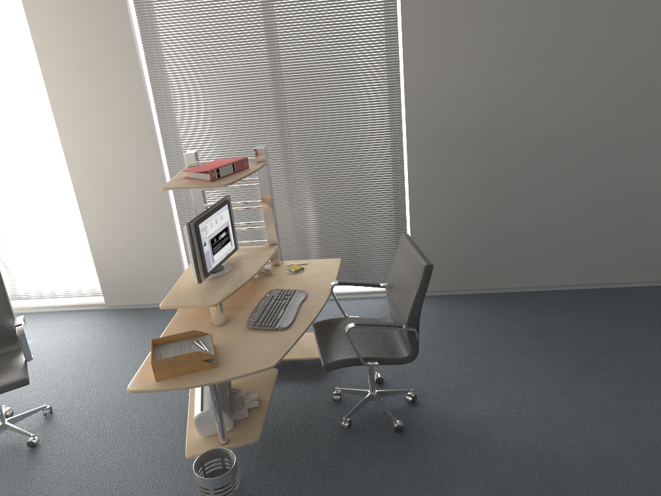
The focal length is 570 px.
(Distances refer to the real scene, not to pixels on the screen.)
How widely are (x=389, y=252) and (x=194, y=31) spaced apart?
234cm

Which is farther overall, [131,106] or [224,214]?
[131,106]

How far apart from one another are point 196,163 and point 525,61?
246cm

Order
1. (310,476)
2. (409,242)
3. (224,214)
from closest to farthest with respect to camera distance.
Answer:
(310,476)
(409,242)
(224,214)

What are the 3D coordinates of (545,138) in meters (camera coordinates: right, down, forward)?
(1.63, -0.83, 4.36)

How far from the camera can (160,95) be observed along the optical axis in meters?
4.54

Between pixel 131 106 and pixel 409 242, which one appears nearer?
pixel 409 242

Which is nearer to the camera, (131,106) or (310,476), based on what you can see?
(310,476)

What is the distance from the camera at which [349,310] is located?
482cm

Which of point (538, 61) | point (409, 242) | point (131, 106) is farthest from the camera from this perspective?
point (131, 106)

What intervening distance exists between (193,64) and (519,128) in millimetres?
2538

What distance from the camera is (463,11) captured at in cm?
405

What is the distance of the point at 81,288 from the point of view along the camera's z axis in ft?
17.4

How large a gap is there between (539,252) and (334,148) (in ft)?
6.20

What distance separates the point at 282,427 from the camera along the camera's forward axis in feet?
11.6

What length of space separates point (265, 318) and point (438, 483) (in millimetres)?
1284

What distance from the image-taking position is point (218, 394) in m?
2.93

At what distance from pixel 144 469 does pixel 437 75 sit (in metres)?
3.30

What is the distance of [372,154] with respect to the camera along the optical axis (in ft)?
15.0

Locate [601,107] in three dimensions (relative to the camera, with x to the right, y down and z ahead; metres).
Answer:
(2.01, -1.04, 4.24)

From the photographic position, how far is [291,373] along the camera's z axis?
4051 mm

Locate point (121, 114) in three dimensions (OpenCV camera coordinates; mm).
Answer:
(-1660, -1059, 4549)

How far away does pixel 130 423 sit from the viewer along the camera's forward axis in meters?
3.70
